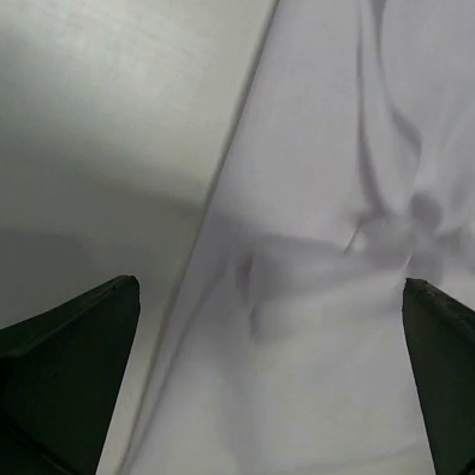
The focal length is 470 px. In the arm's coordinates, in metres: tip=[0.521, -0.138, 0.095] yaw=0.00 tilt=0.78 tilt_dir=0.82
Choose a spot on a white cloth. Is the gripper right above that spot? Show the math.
White cloth: pixel (423, 71)
Where the gripper would land: (183, 228)
Gap right in the image ≈ 0.134 m
Gap up in the image ≈ 0.063 m
Image right, in the arm's axes = (cos(yaw), sin(yaw)) = (cos(0.00), sin(0.00)) = (1.000, 0.000)
Image up, in the arm's axes = (-sin(yaw), cos(yaw)) = (0.000, 1.000)
Move = gap right × image right + gap up × image up = 0.134 × (1.000, 0.000) + 0.063 × (0.000, 1.000) = (0.134, 0.063) m
Target = tip + move = (0.521, -0.138) + (0.134, 0.063) = (0.655, -0.075) m
Distance to move = √(0.134² + 0.063²) = 0.148 m
Lined up (within 0.02 m)? 0.148 ≥ 0.02, so no
